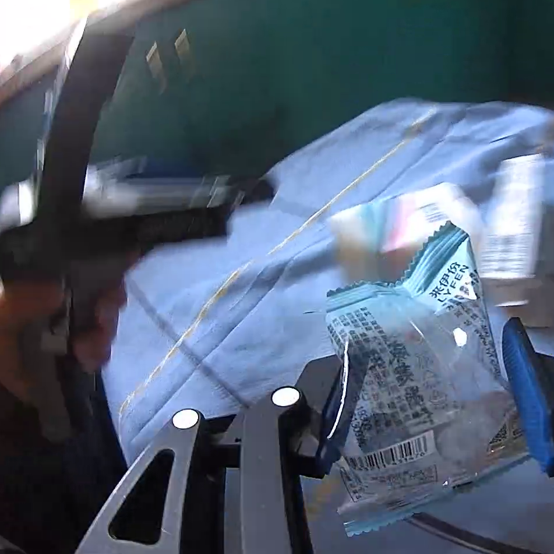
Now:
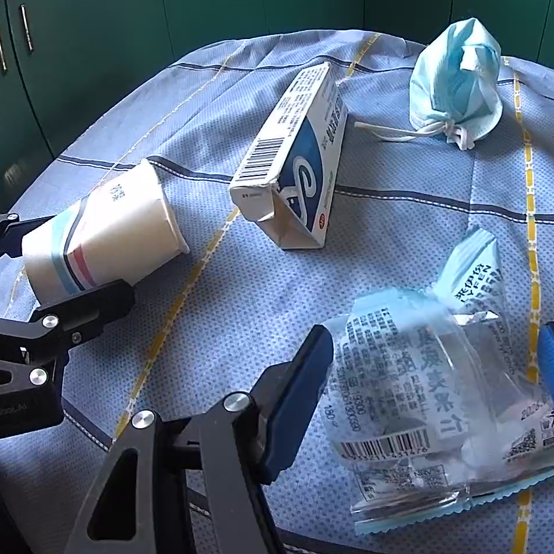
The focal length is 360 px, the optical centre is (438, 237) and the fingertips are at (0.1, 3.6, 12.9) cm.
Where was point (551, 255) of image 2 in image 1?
out of view
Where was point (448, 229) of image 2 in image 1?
out of view
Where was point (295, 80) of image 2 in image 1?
[506, 167]
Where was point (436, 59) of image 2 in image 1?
out of view
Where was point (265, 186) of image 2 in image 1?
[523, 279]
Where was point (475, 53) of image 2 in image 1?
out of view
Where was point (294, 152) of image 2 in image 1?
[532, 248]
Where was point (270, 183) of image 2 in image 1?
[528, 277]
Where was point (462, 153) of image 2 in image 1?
out of view
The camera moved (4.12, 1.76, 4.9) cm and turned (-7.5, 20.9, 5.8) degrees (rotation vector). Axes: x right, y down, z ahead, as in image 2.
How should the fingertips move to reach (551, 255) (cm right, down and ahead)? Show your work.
Same point in image 1: out of view, so can't triangulate
Depth ≈ 17.2 cm
Right of the camera ≈ 5.6 cm
Down from the camera ≈ 0.9 cm
Offset = (right, down, depth) - fingertips = (5.6, 0.9, 17.2) - (0.1, 3.6, 12.9) = (5.5, -2.7, 4.3) cm
If I closed now, would that point be between the fingertips? no
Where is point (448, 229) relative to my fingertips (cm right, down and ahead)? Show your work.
Same point in image 1: out of view, so can't triangulate
Depth ≈ 17.5 cm
Right of the camera = (x - centre x) * depth / focal length = (448 - 438) * 17.5 / 360 = 0.5 cm
Down from the camera = (y - centre y) * depth / focal length = (229 - 237) * 17.5 / 360 = -0.4 cm
Offset = (right, down, depth) - fingertips = (0.5, -0.4, 17.5) - (0.1, 3.6, 12.9) = (0.4, -4.0, 4.6) cm
If I closed now, would that point be between the fingertips? no
